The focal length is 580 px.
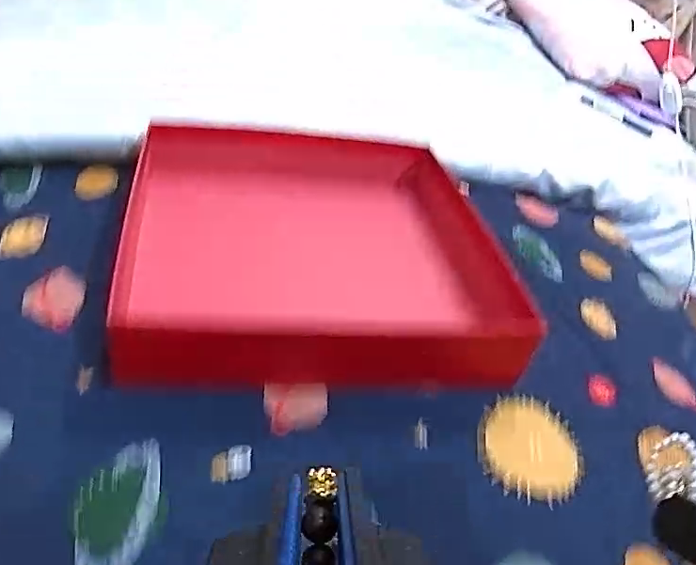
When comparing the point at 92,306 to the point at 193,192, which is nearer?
the point at 92,306

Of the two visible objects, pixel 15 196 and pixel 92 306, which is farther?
pixel 15 196

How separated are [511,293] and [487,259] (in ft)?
0.130

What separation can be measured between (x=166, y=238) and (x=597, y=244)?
411 mm

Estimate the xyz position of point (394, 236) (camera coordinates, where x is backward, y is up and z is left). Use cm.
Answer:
(-46.2, 3.7, -3.7)

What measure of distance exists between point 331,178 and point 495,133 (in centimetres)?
23.2

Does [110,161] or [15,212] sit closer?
[15,212]

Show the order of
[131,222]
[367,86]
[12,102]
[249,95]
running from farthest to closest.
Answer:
[367,86], [249,95], [12,102], [131,222]

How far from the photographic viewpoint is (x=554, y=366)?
38.1 cm

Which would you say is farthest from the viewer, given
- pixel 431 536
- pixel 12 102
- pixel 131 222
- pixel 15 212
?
pixel 12 102

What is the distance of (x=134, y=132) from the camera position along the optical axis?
1.476 feet

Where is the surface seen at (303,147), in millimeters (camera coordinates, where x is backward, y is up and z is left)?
(-482, 115, 37)

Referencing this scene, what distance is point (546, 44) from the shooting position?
1.081 m

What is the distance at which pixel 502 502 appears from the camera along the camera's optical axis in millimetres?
286

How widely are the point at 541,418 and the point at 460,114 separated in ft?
1.367

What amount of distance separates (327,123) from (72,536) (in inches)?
16.67

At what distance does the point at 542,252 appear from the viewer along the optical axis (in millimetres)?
501

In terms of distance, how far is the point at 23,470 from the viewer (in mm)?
237

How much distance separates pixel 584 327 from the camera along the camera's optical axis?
16.84 inches

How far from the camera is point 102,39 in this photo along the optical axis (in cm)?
61.6

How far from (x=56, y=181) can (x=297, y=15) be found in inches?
22.39

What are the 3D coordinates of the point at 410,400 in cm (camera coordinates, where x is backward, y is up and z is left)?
(-32.9, -6.7, -3.6)

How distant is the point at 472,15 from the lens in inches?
45.78
